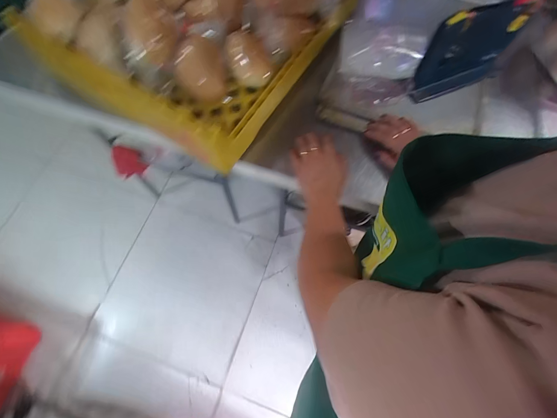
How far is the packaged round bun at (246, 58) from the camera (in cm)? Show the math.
Endpoints: (248, 31), (248, 87)
True span ≈ 11.4 cm
Span in pixels = 87 - 31 = 56 px
Focal length ≈ 270 px
Depth = focal length × true span / span in pixels = 270 × 11.4 / 56 = 55.0 cm
